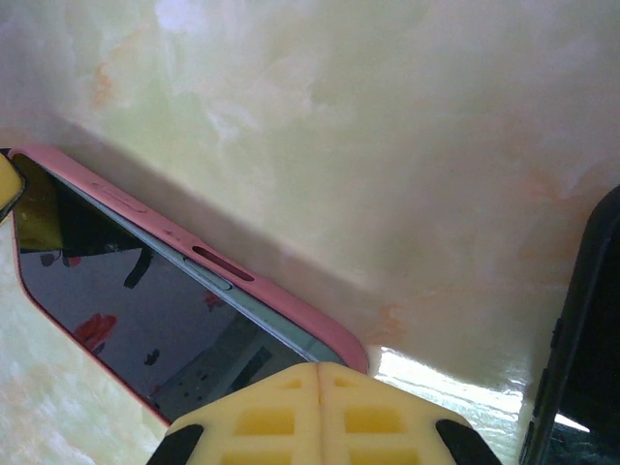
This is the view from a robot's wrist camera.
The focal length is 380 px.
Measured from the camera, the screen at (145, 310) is 0.131 m away.
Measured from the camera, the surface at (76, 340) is 0.157 m away.
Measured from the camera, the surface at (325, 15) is 0.090 m away.
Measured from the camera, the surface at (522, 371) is 0.088 m away.
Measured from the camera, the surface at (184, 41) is 0.109 m away.
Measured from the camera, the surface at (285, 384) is 0.079 m away.
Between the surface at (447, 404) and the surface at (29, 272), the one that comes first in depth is the surface at (447, 404).
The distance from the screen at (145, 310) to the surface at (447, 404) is 0.101 m.
